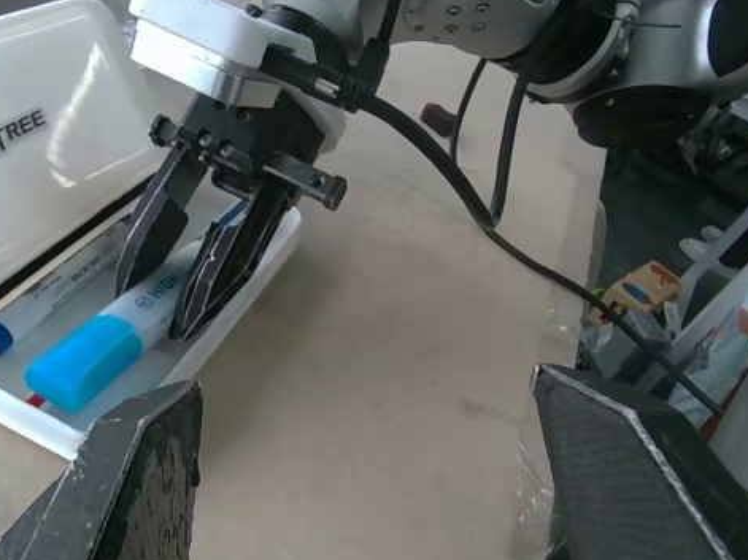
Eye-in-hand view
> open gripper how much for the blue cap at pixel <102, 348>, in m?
Around 0.023 m.
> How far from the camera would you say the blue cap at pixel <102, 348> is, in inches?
Around 9.4 in.
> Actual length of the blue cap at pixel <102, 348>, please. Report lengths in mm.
Around 42 mm.
